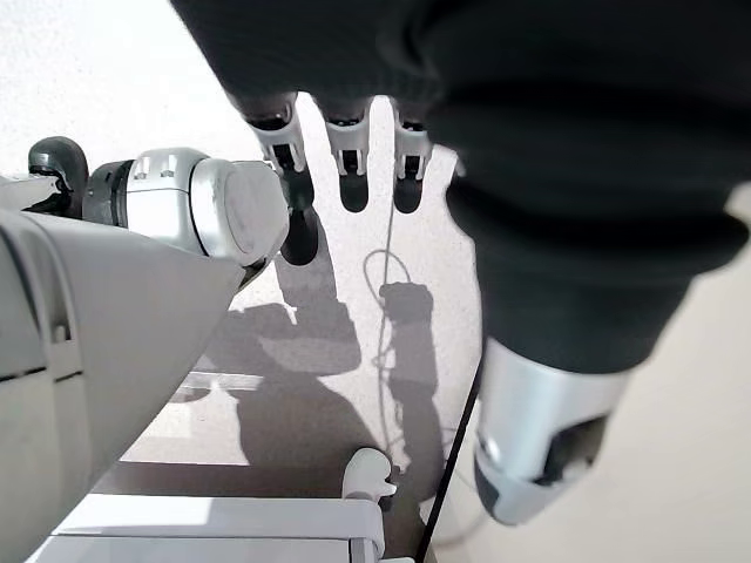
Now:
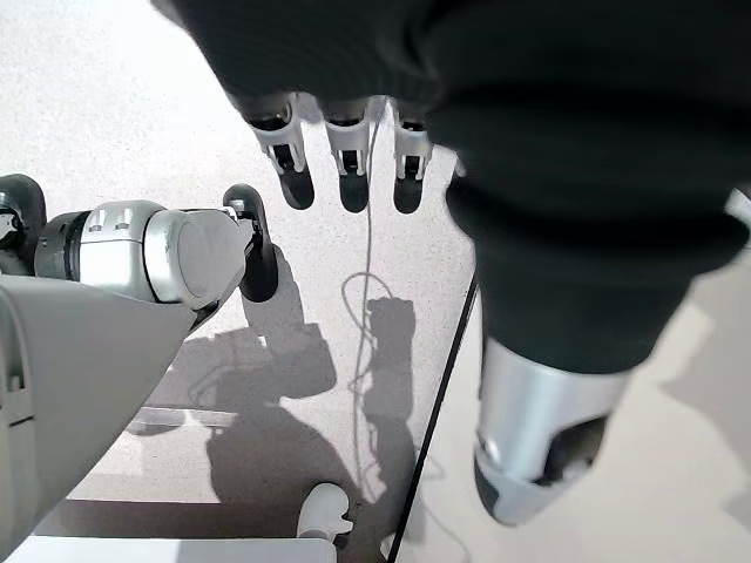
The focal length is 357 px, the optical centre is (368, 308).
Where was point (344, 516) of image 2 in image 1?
[387, 480]
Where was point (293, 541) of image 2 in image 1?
[339, 501]
